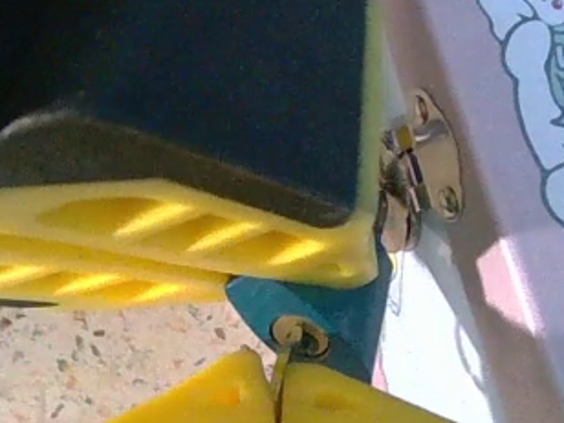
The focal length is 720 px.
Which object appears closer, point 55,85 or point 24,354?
point 55,85

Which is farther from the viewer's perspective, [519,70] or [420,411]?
[519,70]

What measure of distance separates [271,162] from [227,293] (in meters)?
0.040

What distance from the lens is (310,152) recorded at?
0.215ft

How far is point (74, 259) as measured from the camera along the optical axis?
2.98 inches

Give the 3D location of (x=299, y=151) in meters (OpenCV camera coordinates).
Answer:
(0.002, -0.005, 0.064)

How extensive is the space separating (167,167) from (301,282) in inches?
1.76

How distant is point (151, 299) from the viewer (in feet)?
0.331

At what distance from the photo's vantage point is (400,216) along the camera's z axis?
5.36 inches

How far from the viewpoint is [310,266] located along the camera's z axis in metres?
0.087

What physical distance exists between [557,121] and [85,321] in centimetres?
10.6

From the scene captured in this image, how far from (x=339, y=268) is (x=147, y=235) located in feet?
0.096

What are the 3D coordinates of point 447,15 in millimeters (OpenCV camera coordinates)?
(27, -32, 115)

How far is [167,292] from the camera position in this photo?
0.097 metres

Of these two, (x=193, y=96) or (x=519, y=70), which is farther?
(x=519, y=70)

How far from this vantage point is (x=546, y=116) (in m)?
0.114

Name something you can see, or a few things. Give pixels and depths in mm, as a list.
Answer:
- key (284, 363): 92 mm
- padlock (328, 310): 97 mm

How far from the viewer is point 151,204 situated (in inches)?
2.56
